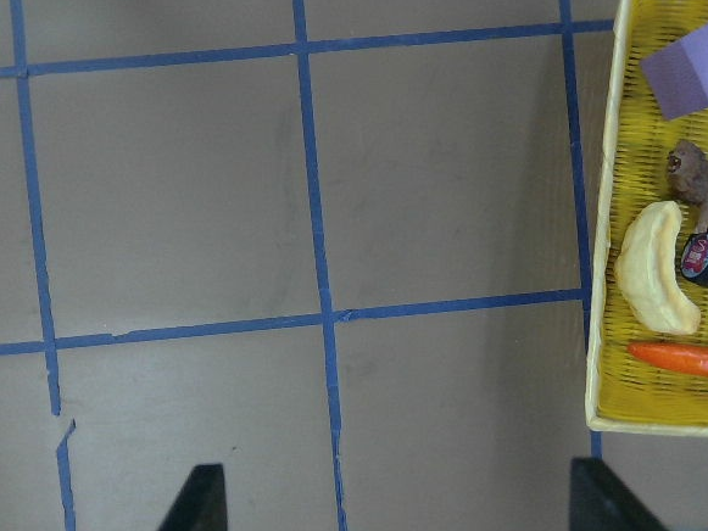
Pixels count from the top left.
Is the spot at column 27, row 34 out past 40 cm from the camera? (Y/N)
Y

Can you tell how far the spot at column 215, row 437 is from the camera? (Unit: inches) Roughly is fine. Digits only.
20

